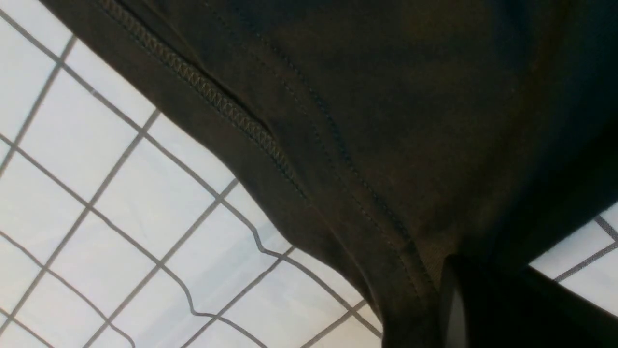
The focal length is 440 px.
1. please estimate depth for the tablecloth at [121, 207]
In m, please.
0.187 meters
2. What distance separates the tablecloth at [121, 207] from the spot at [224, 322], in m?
0.070 meters
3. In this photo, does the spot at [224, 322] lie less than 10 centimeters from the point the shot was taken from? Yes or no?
no
